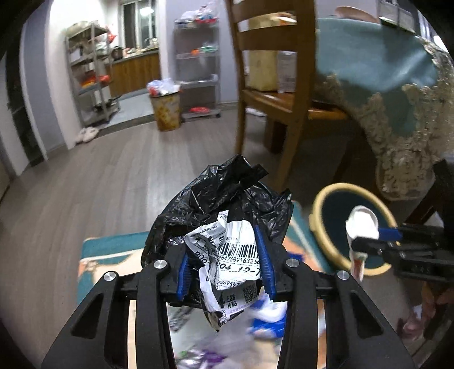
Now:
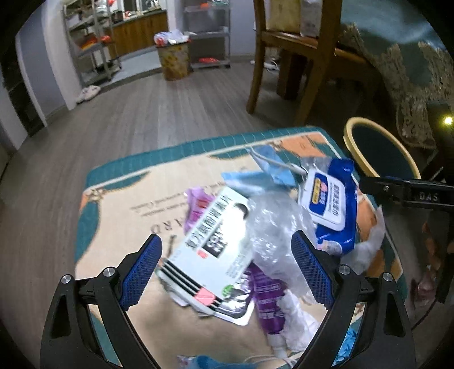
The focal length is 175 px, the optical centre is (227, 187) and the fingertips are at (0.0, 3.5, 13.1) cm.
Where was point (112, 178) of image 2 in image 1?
[104, 254]
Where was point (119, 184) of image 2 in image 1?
[109, 261]
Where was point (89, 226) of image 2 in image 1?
[86, 291]
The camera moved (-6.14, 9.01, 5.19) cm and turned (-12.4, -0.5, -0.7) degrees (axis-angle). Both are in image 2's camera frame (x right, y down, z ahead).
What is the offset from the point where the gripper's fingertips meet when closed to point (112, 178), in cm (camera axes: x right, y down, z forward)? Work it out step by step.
Same point in image 1: (104, 254)
Lens distortion: too large to triangulate
Estimated depth ≈ 26.0 cm
Right of the camera ≈ -20.3 cm
Down from the camera ≈ -1.7 cm
Offset = (right, down, depth) - fingertips = (-20.3, -1.7, 26.0) - (0.0, 3.5, 13.1) = (-20.3, -5.2, 12.9) cm
Between the fingers? no
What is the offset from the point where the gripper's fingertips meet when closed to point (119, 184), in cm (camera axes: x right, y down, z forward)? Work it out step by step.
Same point in image 1: (109, 261)
Lens distortion: too large to triangulate
Estimated depth ≈ 25.3 cm
Right of the camera ≈ -18.2 cm
Down from the camera ≈ -0.4 cm
Offset = (right, down, depth) - fingertips = (-18.2, -0.4, 25.3) - (0.0, 3.5, 13.1) = (-18.2, -3.9, 12.2) cm
Between the fingers? no
